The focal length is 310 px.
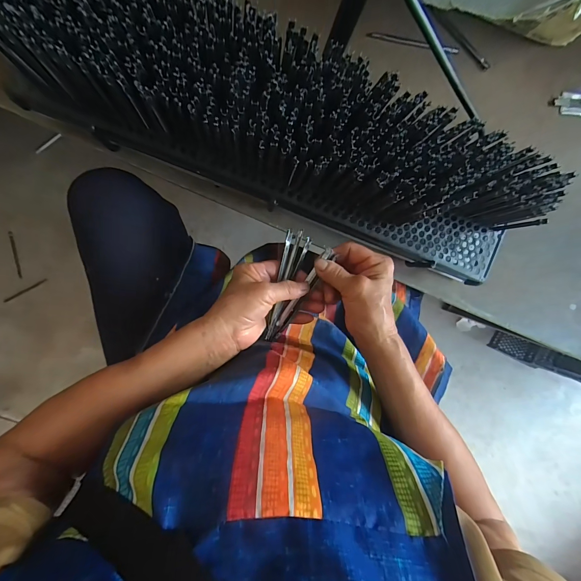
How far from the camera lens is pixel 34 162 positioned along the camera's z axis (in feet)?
2.879

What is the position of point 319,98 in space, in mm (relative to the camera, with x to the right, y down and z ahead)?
(27, -180, 290)

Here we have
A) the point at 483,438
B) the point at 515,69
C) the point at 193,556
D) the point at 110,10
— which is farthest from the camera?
the point at 483,438

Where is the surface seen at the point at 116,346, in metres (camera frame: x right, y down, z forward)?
(-0.235, 0.076, 0.420)

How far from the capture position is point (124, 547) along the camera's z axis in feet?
0.533

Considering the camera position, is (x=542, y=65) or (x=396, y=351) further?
(x=542, y=65)

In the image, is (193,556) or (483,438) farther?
(483,438)

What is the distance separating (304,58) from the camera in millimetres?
286

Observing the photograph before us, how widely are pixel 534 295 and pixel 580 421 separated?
112.0 centimetres

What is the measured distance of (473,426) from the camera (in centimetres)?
116.2

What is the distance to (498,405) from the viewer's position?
1158mm

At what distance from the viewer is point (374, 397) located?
363mm

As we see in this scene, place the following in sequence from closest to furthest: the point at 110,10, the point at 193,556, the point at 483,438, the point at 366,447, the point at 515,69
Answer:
the point at 193,556 < the point at 366,447 < the point at 110,10 < the point at 515,69 < the point at 483,438

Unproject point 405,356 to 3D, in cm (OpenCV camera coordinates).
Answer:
(12.1, 6.9, 32.5)

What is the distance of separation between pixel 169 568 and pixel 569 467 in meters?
1.710

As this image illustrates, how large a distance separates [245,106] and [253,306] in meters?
0.187

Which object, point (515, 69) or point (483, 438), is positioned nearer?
point (515, 69)

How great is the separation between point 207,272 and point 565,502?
5.645 ft

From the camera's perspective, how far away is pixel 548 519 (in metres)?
1.268

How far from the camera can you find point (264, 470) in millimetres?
186

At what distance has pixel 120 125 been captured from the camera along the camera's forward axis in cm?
34.0

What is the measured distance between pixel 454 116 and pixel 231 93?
0.222 metres

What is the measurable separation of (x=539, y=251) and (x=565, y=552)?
1569mm
